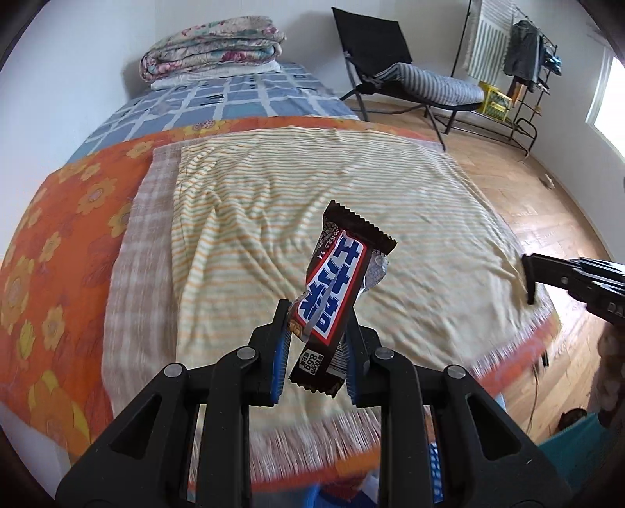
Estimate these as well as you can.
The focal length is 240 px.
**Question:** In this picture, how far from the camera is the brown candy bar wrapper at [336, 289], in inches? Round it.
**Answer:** The depth is 4 in.

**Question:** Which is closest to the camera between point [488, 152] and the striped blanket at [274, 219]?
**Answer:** The striped blanket at [274, 219] is closer to the camera.

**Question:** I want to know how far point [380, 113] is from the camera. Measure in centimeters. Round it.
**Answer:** Close to 149 cm.

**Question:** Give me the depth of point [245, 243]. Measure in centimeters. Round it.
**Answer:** Somewhere near 26 cm.

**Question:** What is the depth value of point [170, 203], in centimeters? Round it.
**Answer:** Roughly 29 cm from the viewpoint.

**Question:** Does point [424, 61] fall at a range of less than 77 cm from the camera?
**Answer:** No

